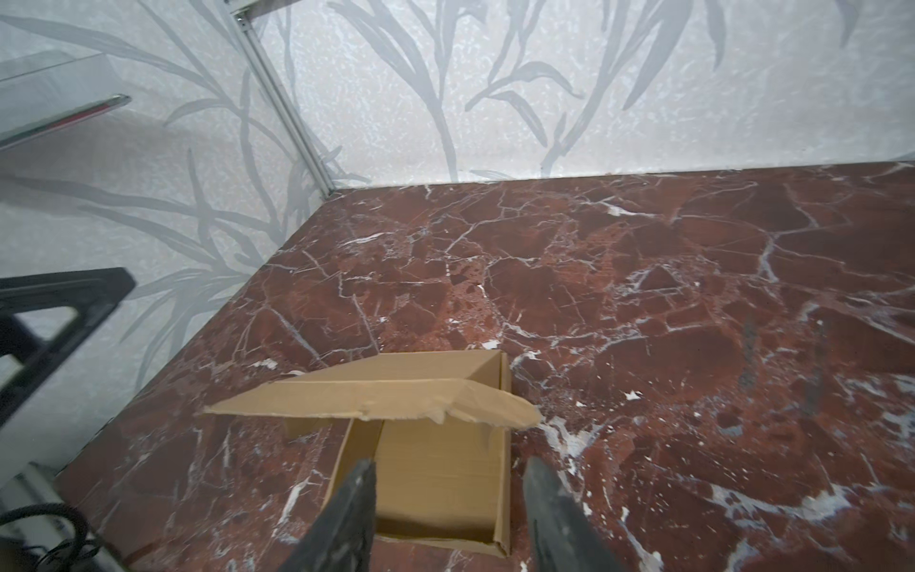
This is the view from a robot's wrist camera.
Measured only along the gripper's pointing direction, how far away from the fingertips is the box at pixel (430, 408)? about 5.7 cm
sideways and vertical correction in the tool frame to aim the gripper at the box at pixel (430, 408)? 0.6 cm to the left / 3.4 cm down
